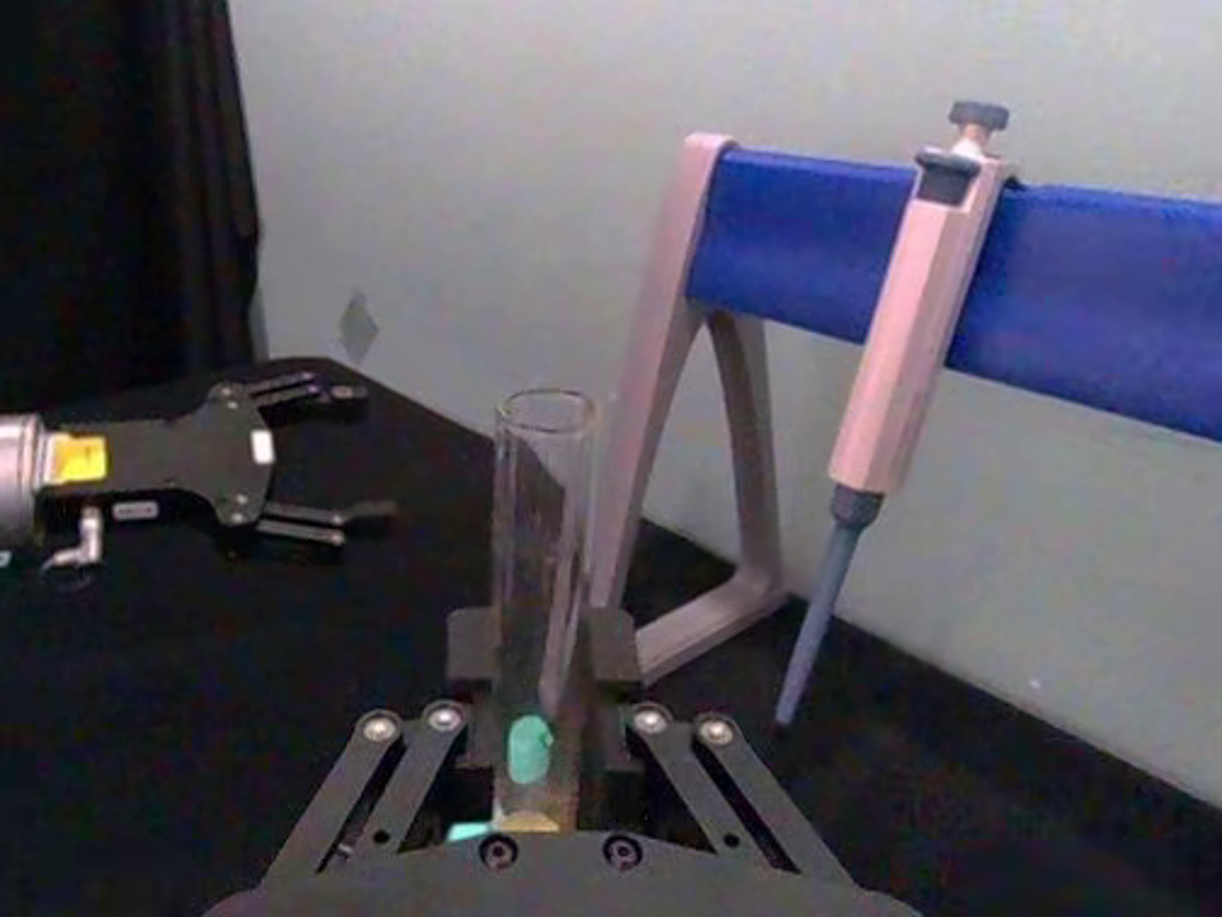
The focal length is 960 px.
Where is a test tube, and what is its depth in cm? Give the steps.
Pixel: (546, 462)
Endpoints: (495, 608), (582, 610)
Apparent span = √((582 − 495)² + (610 − 608)²) = 87 px
Physical span ≈ 1.3 cm
Depth = focal length × physical span ÷ apparent span = 960 × 1.3 ÷ 87 = 14.3 cm
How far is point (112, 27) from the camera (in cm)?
96.5
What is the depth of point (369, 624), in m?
0.532
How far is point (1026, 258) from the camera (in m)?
0.318
